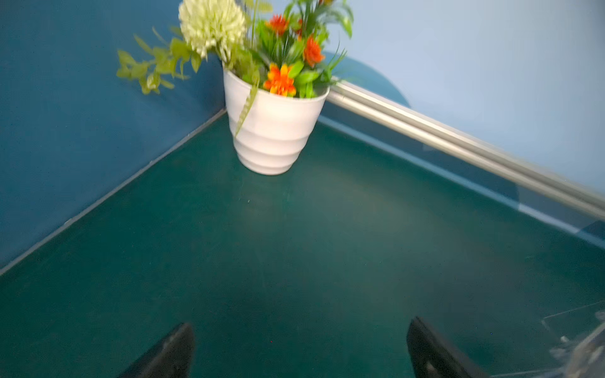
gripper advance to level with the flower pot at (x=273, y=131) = 16.9 cm
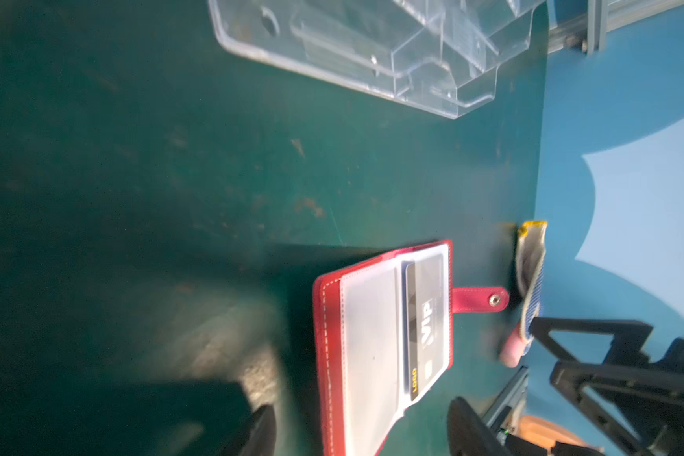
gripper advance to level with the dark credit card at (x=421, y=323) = 7.3 cm
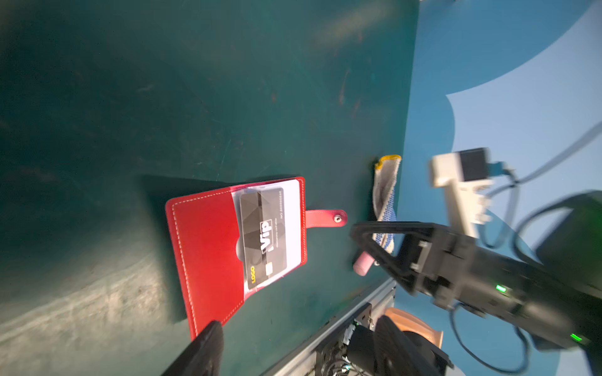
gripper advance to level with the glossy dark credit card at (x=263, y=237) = 10.4 cm
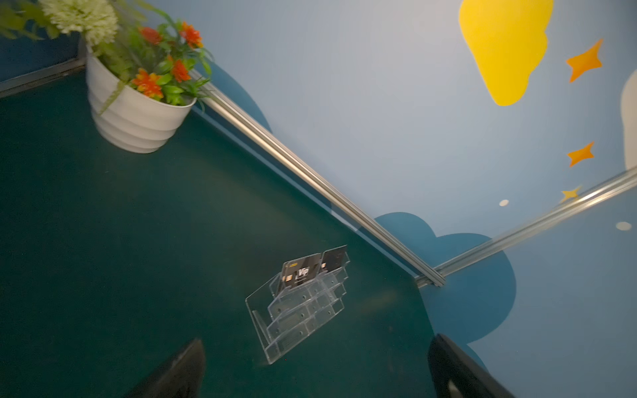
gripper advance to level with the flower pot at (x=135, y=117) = 24.9 cm
